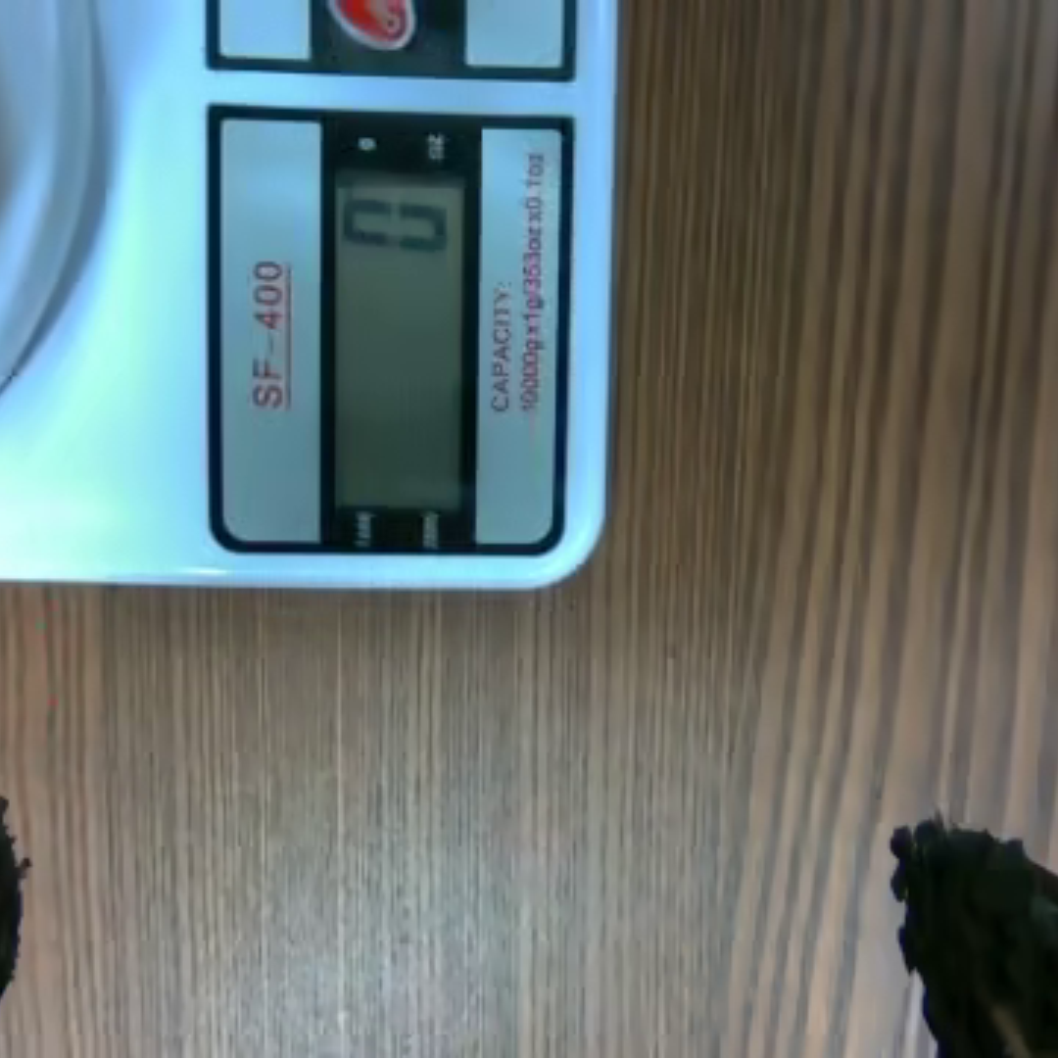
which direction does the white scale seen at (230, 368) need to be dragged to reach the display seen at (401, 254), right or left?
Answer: right
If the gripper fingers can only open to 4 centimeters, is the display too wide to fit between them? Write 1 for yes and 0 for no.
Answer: 0
